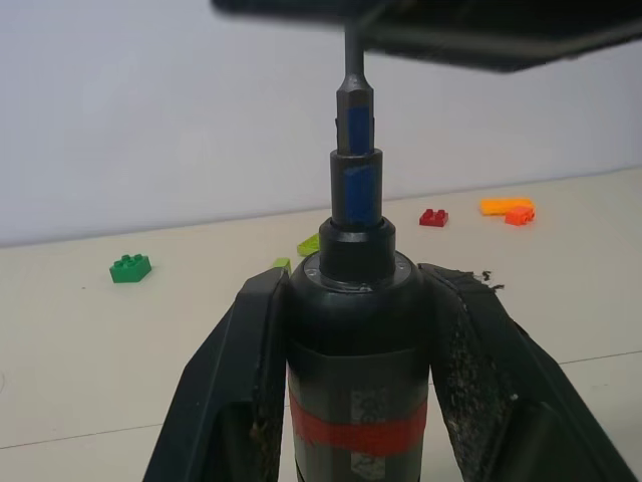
Report the depth value at the surface at x=302, y=449.
A. 94mm
B. 19mm
C. 43mm
Answer:
A. 94mm
Report the depth value at the surface at x=601, y=369.
A. 290mm
B. 135mm
Answer:
A. 290mm
Report the depth value at the surface at x=279, y=295.
A. 8mm
B. 17mm
C. 81mm
D. 37mm
Answer:
C. 81mm
Report the depth value at the surface at x=274, y=277.
A. 43mm
B. 174mm
C. 87mm
Answer:
C. 87mm
Report the depth value at the surface at x=274, y=328.
A. 43mm
B. 71mm
Answer:
B. 71mm
Report the depth value at the surface at x=100, y=270.
A. 518mm
B. 994mm
Answer:
A. 518mm
How far back from the lens is the surface at x=348, y=263?
A. 20mm
B. 80mm
C. 40mm
D. 157mm
Answer:
B. 80mm
